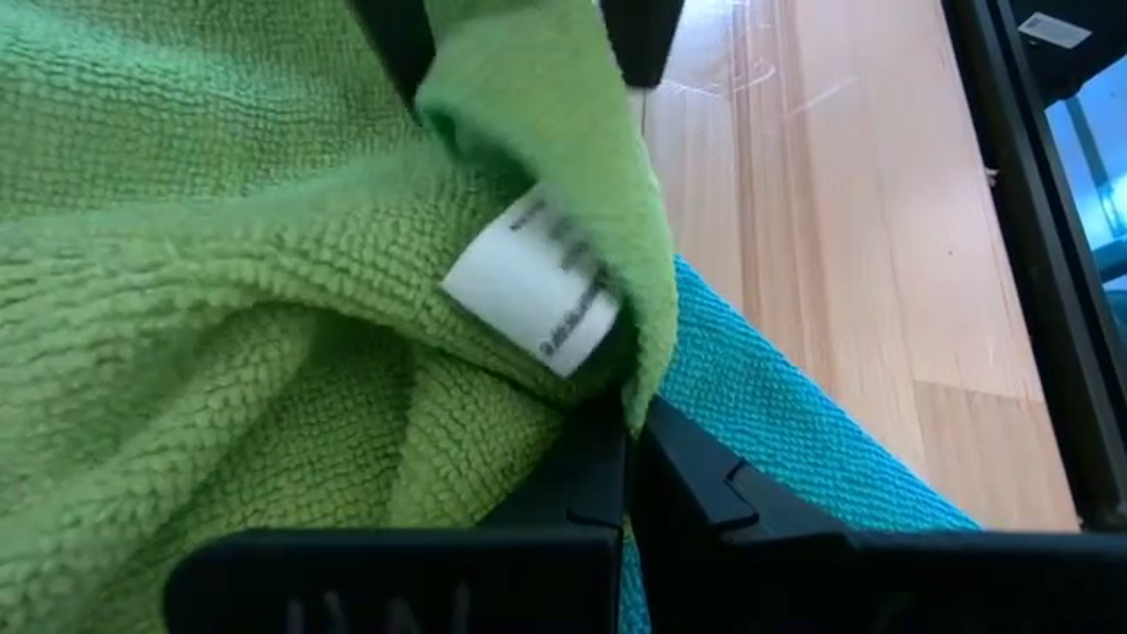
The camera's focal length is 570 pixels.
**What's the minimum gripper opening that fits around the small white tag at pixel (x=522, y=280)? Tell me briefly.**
It's about 1.0 inches across.

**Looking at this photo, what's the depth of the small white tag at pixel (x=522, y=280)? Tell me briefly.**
Roughly 3.3 inches from the viewpoint.

